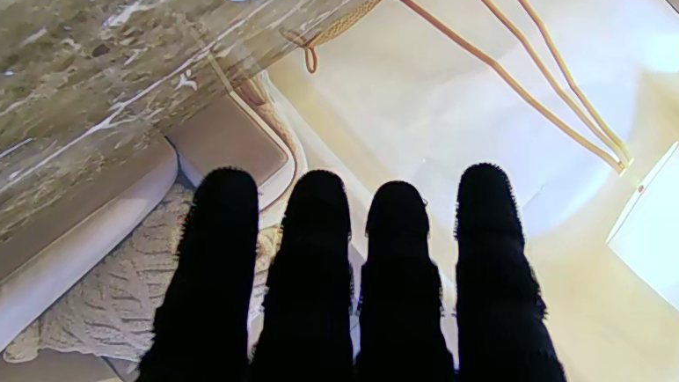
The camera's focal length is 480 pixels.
Between the spot at (625, 292) and the spot at (113, 335), the one lying at greater depth is the spot at (625, 292).
The camera sees the spot at (12, 72) at a depth of 20.9 centimetres.
The spot at (587, 270) and the spot at (113, 335) sit about 54.3 centimetres from each other.
The distance from the camera to the spot at (490, 333) comes out to 9.0 centimetres.
The estimated distance from the spot at (490, 333) to the spot at (12, 72) is 21.6 centimetres.
The real-world distance between the spot at (625, 292) and the spot at (177, 156) is approximately 58.1 centimetres.
The camera is separated from the spot at (587, 270) by 58.7 centimetres.
The depth of the spot at (564, 292) is 56.3 centimetres.
